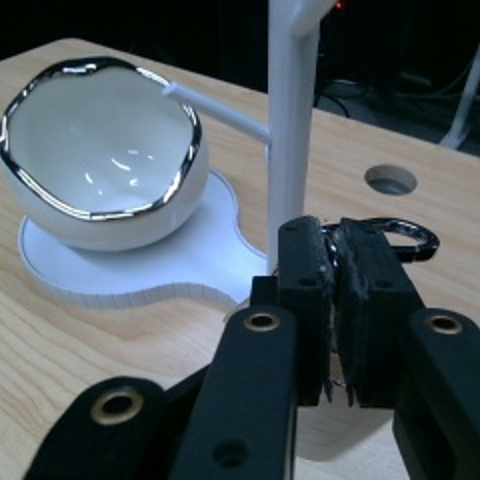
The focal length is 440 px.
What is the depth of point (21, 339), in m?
0.280
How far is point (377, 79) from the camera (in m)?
1.720
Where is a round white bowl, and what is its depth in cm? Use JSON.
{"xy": [103, 145], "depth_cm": 33.3}
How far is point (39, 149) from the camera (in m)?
0.297
